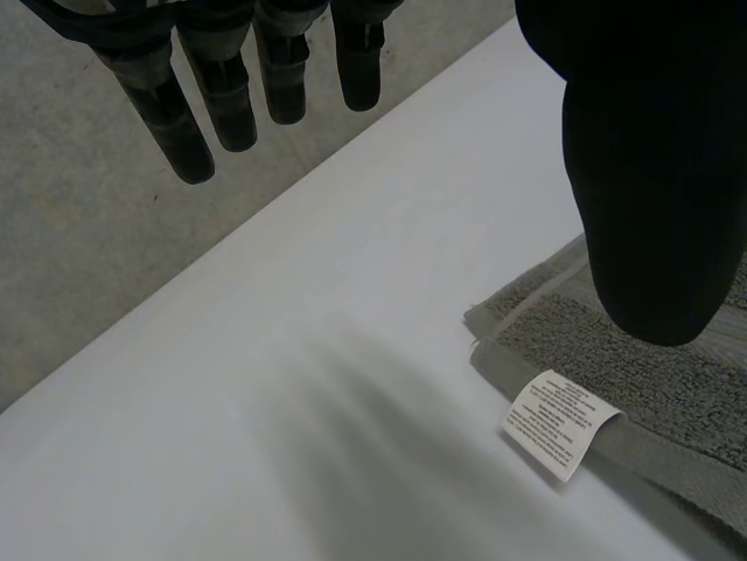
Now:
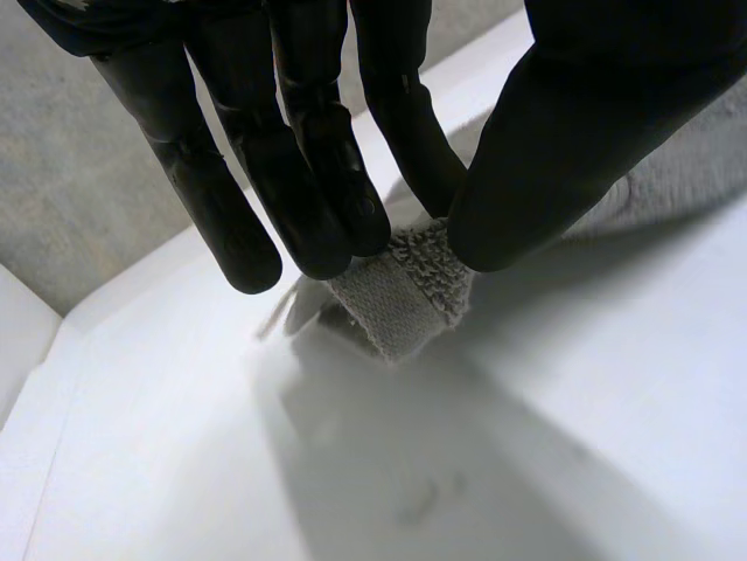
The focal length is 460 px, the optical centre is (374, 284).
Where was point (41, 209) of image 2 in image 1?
out of view
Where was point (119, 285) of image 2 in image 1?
[41, 400]
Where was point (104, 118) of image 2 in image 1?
[10, 229]
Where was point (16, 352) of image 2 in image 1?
out of view
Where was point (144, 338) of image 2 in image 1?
[76, 483]
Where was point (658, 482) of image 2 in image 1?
out of view
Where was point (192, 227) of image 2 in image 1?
[116, 325]
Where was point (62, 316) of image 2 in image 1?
out of view
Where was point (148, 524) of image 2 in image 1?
out of view
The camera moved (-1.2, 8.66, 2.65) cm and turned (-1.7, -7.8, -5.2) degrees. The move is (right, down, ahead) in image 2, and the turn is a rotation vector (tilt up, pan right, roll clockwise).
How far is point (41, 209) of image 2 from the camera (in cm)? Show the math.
Same point in image 1: out of view, so can't triangulate
Estimated depth ~ 56.3 cm
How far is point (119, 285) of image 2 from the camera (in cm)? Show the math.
Same point in image 1: (41, 400)
Lens distortion: small
With the camera's turn undone = (41, 400) rotated by (1.7, 7.8, 5.2) degrees = (122, 351)
Disparity in y = 351 - 285 = 66 px
Pixels from centre = 351 - 284 = 67 px
Depth = (focal length * move down - pixels from centre * move ahead) / disparity = (460 * 8.66 - 67 * 2.65) / 66 = (3983.6 - 177.55) / 66 = 3806.05 / 66 = 57.7 cm
